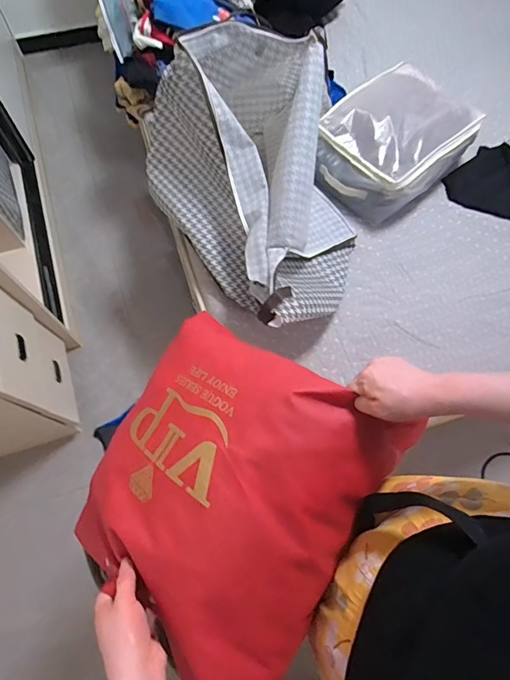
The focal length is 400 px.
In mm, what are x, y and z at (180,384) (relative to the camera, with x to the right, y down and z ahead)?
(-106, 64, 578)

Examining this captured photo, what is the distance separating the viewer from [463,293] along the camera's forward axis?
1.12 metres

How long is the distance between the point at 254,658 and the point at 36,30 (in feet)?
8.89

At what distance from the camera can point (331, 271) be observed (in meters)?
1.09

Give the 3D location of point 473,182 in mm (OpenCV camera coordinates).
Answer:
(686, -496, 1267)

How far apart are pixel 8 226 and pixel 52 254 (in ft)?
0.61

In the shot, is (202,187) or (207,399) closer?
(207,399)

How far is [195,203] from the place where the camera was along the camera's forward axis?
1047 millimetres

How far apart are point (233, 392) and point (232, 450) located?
7.3 centimetres

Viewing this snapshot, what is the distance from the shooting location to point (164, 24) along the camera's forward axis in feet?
3.70

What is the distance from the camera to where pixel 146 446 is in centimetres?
54.9

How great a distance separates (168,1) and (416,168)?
81.0cm

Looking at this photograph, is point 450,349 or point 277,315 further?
point 450,349

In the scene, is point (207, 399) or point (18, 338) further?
point (18, 338)

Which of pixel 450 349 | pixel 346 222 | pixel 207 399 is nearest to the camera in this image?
pixel 207 399

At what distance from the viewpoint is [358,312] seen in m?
1.08

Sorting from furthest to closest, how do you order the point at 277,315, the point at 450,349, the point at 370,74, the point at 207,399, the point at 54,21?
1. the point at 54,21
2. the point at 370,74
3. the point at 450,349
4. the point at 277,315
5. the point at 207,399

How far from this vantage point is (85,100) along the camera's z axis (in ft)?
6.50

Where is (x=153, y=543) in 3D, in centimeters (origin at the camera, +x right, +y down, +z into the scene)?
(-11.7, 23.6, 46.8)

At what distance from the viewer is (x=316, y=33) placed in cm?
84.7

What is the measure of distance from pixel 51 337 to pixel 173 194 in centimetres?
66.3

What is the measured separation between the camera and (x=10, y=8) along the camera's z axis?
6.375 feet

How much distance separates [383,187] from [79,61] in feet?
6.19
